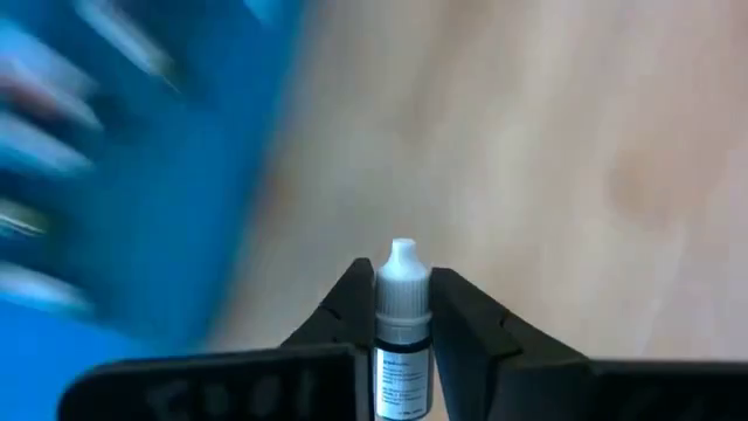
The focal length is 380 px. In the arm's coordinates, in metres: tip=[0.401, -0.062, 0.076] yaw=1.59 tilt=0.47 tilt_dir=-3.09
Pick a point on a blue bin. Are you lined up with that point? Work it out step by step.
Blue bin: at (130, 199)
Where the gripper would land: (402, 272)
Gap right in the picture ~ -0.131 m
Gap up in the picture ~ 0.035 m
Picture right, in the arm's axes = (cos(yaw), sin(yaw)) = (cos(1.59), sin(1.59)) = (-0.019, 1.000)
Picture up, in the arm's axes = (-sin(yaw), cos(yaw)) = (-1.000, -0.019)
Move = gap right * picture right + gap up * picture up = -0.131 * (-0.019, 1.000) + 0.035 * (-1.000, -0.019) = (-0.033, -0.132) m
Target = tip + move = (0.401, -0.062) + (-0.033, -0.132) = (0.368, -0.194) m
Length of the move = sqrt((-0.033)**2 + (-0.132)**2) = 0.136 m
Lined up (within 0.02 m)? 0.136 >= 0.02, so no
